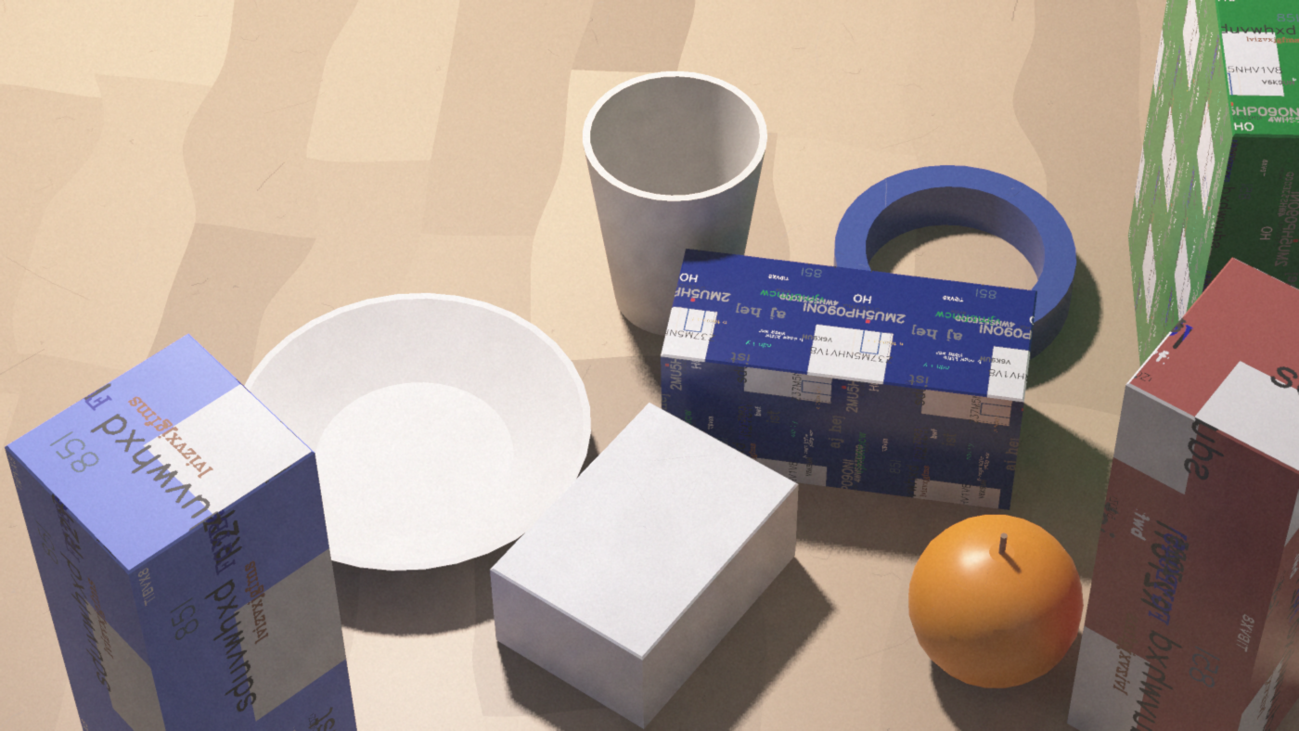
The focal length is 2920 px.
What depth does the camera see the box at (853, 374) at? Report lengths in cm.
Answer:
approx. 113.4 cm
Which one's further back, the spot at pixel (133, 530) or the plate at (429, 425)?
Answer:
the plate at (429, 425)
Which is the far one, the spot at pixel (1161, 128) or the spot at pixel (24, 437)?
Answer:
the spot at pixel (1161, 128)
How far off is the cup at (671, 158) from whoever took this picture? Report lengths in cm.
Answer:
approx. 123.7 cm
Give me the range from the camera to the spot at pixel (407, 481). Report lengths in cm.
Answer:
approx. 118.4 cm
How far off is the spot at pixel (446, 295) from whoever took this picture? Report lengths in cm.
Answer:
approx. 122.4 cm
